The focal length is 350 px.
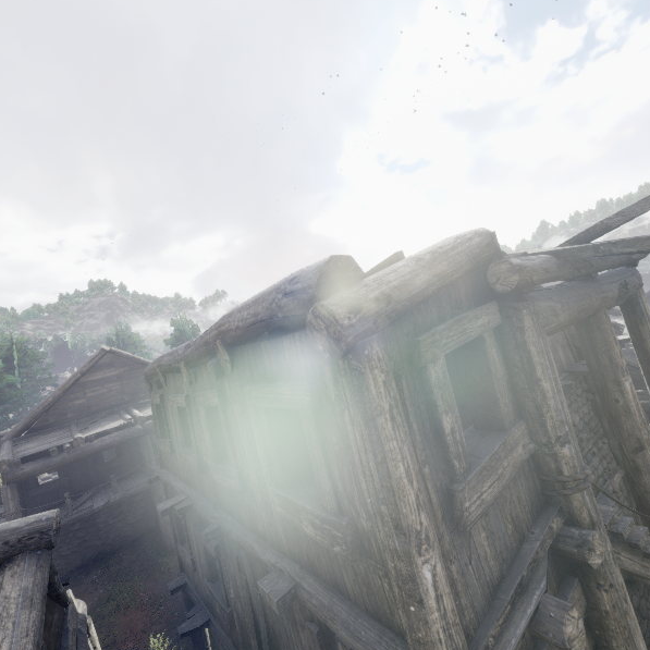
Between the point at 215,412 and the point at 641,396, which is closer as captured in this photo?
the point at 215,412

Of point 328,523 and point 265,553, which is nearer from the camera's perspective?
point 328,523

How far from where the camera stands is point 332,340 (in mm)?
2481

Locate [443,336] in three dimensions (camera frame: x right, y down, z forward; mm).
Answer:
(1015, 105, 2982)

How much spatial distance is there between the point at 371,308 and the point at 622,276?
5491 mm

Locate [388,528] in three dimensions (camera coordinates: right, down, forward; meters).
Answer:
(0.44, 1.42, 2.43)

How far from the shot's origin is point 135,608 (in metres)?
12.3

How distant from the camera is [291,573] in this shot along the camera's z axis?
12.3 feet

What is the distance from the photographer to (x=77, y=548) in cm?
1478

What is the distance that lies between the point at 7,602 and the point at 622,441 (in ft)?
25.5

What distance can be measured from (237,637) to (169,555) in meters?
10.9

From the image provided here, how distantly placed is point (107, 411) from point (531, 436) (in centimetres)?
1828

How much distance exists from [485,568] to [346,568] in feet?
3.71

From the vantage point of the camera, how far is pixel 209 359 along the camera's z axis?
5090 mm

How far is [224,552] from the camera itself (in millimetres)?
5892

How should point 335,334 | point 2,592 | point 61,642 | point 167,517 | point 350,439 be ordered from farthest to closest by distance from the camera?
point 167,517 > point 61,642 > point 2,592 > point 350,439 > point 335,334

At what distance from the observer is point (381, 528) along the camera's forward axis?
248 cm

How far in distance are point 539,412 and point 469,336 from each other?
1.23 meters

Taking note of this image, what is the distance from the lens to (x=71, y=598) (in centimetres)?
749

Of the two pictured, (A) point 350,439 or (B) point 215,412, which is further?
(B) point 215,412

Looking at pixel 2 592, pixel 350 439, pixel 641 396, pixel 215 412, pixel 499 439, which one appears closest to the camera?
pixel 350 439

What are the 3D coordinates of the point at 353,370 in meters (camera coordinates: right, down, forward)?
(0.20, 0.33, 2.51)

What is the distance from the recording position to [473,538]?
110 inches
